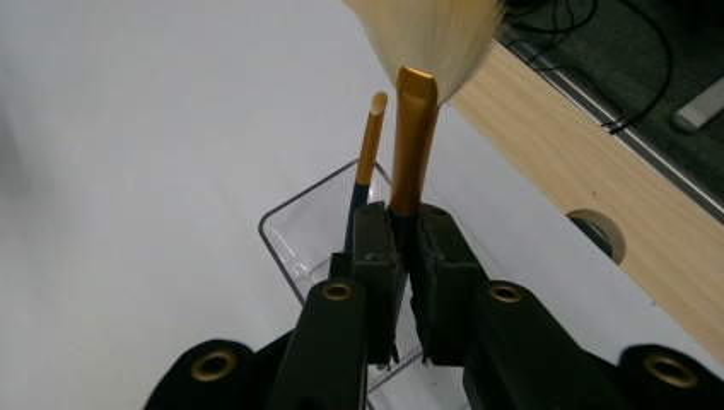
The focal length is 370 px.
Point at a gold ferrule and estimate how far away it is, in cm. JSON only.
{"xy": [419, 108], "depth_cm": 8.1}
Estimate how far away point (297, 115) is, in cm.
30.5
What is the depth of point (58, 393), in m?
0.235
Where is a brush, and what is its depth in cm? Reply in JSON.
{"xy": [376, 117], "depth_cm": 15.2}
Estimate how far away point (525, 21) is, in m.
1.494
